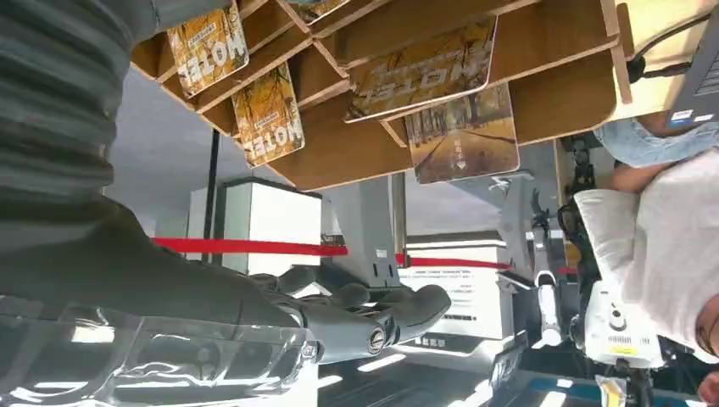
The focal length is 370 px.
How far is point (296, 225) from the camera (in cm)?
354.9
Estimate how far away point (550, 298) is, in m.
1.77
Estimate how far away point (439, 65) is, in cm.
13.0
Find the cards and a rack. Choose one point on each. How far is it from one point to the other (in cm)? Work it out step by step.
Cards: at (436, 69), depth ≈ 13.0 cm
Rack: at (339, 153), depth ≈ 23.8 cm
Offset across the image ≈ 4.3 cm
Depth offset = 23.8 - 13.0 = 10.8 cm
Total distance = sqrt(offset across the image^2 + depth offset^2) = sqrt(4.3^2 + 10.8^2) = 11.6 cm
